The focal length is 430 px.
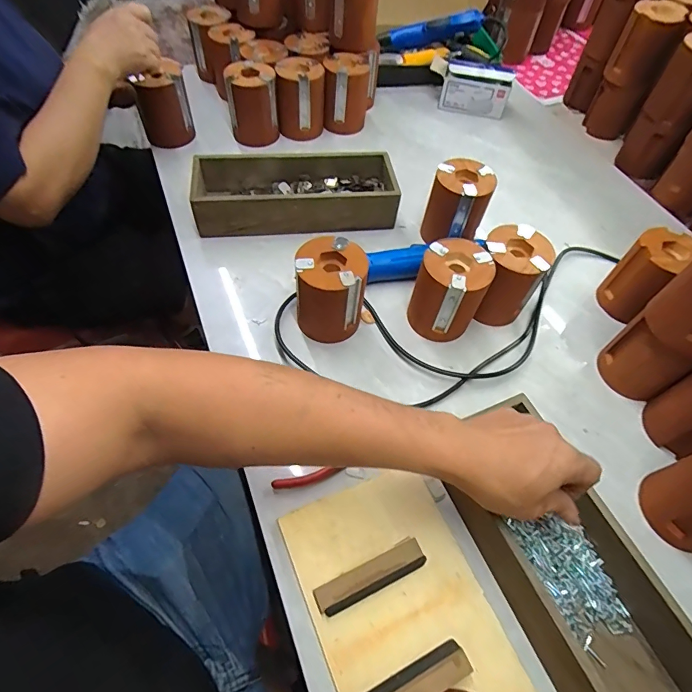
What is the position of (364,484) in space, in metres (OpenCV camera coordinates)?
(0.018, 0.136, 0.420)

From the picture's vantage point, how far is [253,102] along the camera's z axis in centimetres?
65.8

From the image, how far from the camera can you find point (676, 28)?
658 millimetres

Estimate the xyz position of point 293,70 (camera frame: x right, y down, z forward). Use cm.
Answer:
(-8.2, -43.3, 67.3)

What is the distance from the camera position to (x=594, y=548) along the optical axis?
1.277 feet

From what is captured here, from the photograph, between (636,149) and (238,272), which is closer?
(238,272)

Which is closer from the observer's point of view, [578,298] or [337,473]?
[337,473]

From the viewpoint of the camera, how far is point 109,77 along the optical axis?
20.49 inches

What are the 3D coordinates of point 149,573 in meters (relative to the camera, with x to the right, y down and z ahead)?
(-0.194, 0.225, 0.423)

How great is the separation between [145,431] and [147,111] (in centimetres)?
58.1

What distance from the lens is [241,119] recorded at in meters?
0.682

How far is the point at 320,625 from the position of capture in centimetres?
35.5

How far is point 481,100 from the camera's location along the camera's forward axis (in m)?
0.784

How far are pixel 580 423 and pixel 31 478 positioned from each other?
0.502 m

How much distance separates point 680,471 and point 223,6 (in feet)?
3.095

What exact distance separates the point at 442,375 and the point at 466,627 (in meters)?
0.246

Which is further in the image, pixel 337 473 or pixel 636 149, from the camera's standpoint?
pixel 636 149

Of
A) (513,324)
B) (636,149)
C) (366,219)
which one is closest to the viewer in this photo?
(513,324)

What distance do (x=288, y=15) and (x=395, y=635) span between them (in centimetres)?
91.1

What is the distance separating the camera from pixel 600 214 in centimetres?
69.7

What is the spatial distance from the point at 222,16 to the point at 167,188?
1.149ft

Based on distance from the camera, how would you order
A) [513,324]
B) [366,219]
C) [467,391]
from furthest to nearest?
[366,219], [513,324], [467,391]

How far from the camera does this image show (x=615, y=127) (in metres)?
0.799
